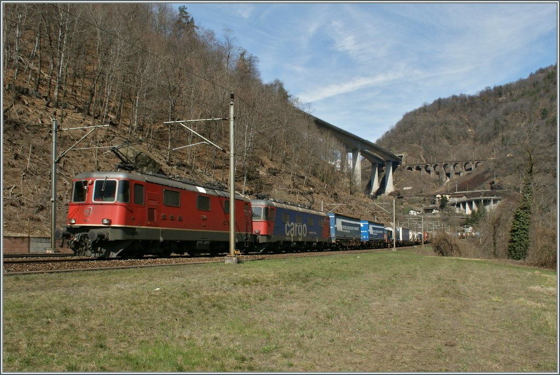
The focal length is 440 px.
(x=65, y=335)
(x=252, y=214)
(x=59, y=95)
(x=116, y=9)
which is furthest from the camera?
(x=116, y=9)

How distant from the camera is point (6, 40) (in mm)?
40344

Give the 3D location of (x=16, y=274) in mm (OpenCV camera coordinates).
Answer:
(-7298, 2397, 12258)

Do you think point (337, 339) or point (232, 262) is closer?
point (337, 339)

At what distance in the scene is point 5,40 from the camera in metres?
39.6

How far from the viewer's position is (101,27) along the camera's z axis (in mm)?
46906

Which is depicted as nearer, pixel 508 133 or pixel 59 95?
pixel 59 95

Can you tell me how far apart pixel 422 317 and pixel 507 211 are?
51.1m

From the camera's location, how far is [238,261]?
776 inches

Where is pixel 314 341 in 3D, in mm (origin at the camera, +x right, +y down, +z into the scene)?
(707, 3146, 9023)

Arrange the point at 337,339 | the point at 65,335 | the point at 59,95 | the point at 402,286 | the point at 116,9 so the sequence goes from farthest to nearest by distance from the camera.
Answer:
the point at 116,9 → the point at 59,95 → the point at 402,286 → the point at 337,339 → the point at 65,335

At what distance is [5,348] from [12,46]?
48.4 m

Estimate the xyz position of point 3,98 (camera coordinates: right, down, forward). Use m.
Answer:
(-23.00, -7.39, 36.88)

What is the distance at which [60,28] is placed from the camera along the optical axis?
4075 centimetres

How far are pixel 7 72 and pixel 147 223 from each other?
107ft

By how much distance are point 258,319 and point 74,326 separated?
13.4 ft

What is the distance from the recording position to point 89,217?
61.3 feet

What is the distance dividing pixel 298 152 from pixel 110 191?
204ft

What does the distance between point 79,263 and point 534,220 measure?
46.7 metres

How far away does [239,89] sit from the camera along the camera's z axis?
63.1 metres

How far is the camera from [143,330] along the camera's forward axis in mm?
8289

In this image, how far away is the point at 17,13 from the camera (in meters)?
39.2
